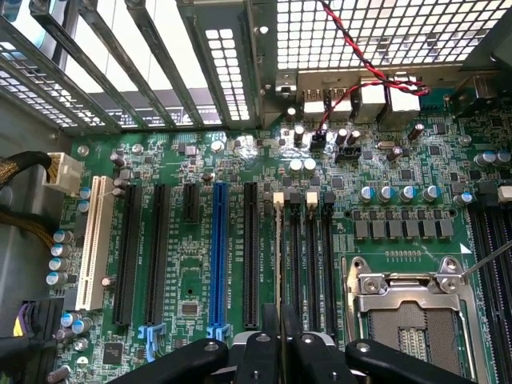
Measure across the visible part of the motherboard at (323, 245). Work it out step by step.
Real size ≈ 28.0 cm
Edges: (69, 246), (498, 245)
Size in pixels = √((498 − 69)² + (246 − 245)²) = 429 px
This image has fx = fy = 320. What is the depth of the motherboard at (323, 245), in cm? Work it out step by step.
Depth = focal length × real size ÷ size in pixels = 320 × 28.0 ÷ 429 = 20.9 cm
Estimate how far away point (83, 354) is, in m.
0.199
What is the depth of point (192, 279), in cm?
20.5
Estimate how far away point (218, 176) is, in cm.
22.2
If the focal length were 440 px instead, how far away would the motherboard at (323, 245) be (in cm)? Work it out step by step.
Depth = focal length × real size ÷ size in pixels = 440 × 28.0 ÷ 429 = 28.7 cm
